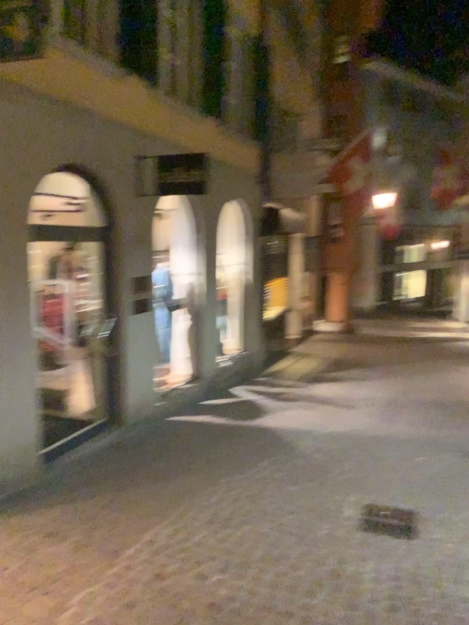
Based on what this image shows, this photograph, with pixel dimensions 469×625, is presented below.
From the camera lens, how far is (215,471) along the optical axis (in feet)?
15.1

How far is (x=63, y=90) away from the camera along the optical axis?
165 inches

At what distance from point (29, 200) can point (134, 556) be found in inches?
105

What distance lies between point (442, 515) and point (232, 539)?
5.35 ft

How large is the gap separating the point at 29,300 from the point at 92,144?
1.65 metres

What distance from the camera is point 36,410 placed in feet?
13.9

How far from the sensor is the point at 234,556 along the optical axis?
3.14m

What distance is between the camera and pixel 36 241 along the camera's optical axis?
14.1ft

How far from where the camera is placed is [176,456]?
4.91 m

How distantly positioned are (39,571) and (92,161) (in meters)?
3.44

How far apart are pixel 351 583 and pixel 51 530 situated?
1.91 metres

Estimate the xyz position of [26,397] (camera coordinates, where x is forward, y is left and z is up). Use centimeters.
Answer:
(404, 161, -72)

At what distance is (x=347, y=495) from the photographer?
4164mm

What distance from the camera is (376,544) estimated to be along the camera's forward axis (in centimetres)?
337

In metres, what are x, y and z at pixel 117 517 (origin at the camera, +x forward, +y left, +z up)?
(3.60, 0.81, -1.47)

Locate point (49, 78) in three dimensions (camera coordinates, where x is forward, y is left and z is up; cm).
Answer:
(406, 145, 178)

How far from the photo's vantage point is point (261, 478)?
4.47 metres
